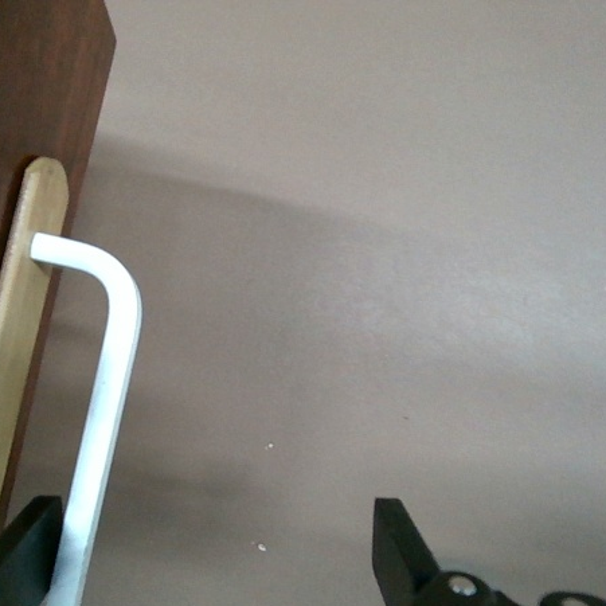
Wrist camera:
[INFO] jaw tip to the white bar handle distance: 9 centimeters
